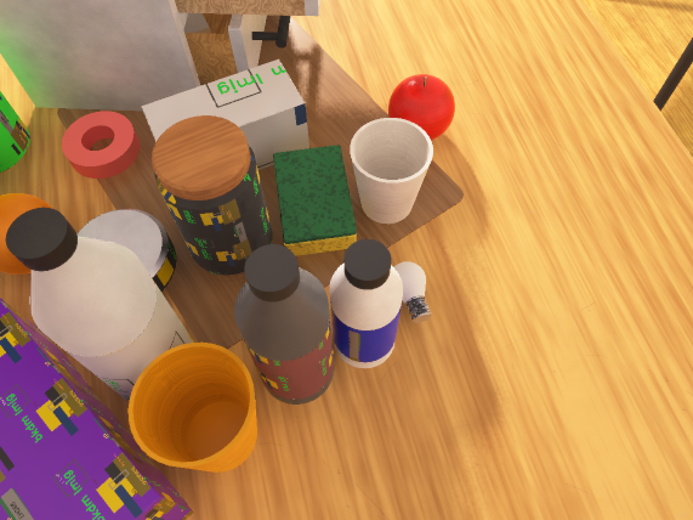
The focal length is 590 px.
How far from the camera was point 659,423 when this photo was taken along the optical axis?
0.452m

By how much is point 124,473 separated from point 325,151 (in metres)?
0.321

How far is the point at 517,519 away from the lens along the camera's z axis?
0.420m

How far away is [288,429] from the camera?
45.3 cm

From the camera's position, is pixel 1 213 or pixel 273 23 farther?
pixel 273 23

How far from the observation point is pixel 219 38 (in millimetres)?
554

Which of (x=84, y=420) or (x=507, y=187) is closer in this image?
(x=84, y=420)

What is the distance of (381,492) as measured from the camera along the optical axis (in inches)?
16.93

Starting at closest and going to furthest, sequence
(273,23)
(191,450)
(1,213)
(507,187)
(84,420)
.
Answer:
(84,420) → (191,450) → (1,213) → (507,187) → (273,23)

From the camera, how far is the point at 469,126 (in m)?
0.598

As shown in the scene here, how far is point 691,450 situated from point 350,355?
0.266 m

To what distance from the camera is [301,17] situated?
0.681 metres

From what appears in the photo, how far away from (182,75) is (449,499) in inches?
17.51

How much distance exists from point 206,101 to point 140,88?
102 millimetres

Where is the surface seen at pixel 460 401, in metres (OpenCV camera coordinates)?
(0.090, 0.112, 0.462)

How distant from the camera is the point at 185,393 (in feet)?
1.403

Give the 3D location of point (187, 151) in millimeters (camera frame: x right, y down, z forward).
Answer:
(-114, -78, 422)
